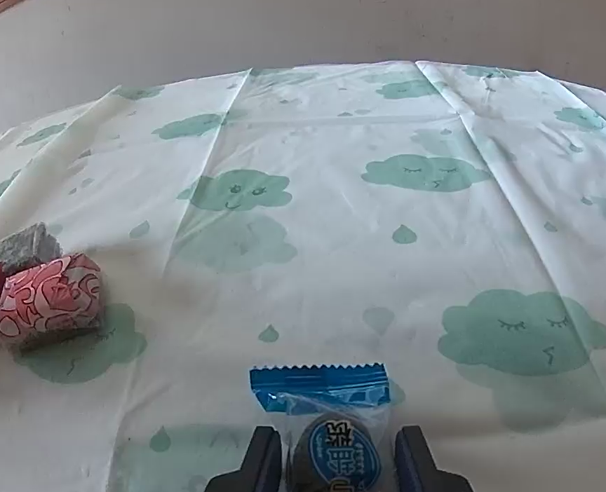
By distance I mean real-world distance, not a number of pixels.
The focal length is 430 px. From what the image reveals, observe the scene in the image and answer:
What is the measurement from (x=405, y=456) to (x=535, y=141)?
26.4 centimetres

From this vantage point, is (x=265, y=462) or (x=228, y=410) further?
(x=228, y=410)

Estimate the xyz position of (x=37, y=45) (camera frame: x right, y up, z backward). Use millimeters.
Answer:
(-769, 621, -991)

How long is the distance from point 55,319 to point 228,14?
40.06 inches

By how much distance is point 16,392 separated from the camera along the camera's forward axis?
14.7 cm

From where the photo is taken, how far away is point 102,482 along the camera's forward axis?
116 millimetres

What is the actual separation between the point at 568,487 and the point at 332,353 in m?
0.094

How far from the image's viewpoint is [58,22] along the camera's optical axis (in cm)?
95.6

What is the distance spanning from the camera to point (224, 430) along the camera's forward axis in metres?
0.129

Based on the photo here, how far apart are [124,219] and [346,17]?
0.924 m

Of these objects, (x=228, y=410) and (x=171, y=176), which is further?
(x=171, y=176)

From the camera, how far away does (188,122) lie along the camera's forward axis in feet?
1.109

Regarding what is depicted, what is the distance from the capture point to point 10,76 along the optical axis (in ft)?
3.414

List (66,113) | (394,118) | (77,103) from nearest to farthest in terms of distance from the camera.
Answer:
1. (394,118)
2. (66,113)
3. (77,103)

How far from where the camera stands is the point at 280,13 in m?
0.957

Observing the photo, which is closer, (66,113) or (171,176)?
(171,176)

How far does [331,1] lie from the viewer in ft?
3.047

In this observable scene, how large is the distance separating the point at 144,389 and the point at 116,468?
32 millimetres

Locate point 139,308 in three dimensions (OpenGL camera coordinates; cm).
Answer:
(-7.1, -2.5, -17.7)

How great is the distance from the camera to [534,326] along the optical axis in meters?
0.148

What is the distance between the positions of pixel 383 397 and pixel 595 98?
419mm

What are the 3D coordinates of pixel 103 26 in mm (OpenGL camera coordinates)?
(-536, 614, -972)

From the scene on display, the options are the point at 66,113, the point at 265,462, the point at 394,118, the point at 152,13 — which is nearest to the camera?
the point at 265,462
